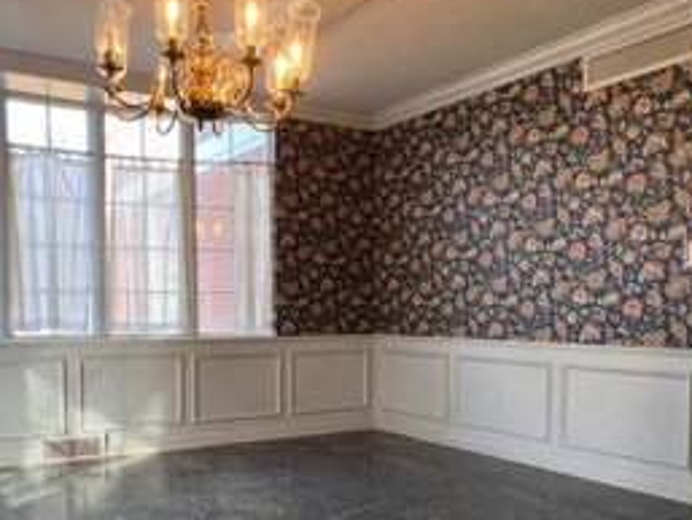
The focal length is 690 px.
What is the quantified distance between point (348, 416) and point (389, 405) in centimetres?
37

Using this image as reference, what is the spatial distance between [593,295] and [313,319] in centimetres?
233

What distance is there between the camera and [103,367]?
4.91m

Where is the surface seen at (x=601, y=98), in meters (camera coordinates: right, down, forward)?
(1.52, -0.93, 4.48)

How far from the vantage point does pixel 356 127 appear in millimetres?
6209

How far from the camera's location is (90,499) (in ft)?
12.0

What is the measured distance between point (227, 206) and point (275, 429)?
1866mm

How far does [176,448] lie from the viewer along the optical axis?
5.08m

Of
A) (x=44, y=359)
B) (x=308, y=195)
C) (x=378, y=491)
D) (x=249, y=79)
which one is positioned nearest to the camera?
(x=249, y=79)

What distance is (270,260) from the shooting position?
5.67 meters

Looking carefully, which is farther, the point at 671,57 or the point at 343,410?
the point at 343,410

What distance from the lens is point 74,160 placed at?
4.98 meters

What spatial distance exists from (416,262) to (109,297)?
2.48m

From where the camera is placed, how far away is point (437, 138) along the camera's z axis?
5.68 metres

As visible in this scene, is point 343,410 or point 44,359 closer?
point 44,359

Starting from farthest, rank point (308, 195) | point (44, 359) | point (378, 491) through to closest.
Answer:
point (308, 195) → point (44, 359) → point (378, 491)

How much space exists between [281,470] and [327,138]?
9.47ft

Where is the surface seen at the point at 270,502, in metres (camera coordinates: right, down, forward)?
(-0.43, 1.37, 3.67)

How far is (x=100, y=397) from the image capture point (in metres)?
4.88

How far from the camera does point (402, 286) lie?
5967 mm

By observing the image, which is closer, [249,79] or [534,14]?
[249,79]

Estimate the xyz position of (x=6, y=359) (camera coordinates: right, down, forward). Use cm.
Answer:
(-235, 71, 454)

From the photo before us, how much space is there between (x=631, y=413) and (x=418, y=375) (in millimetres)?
1890
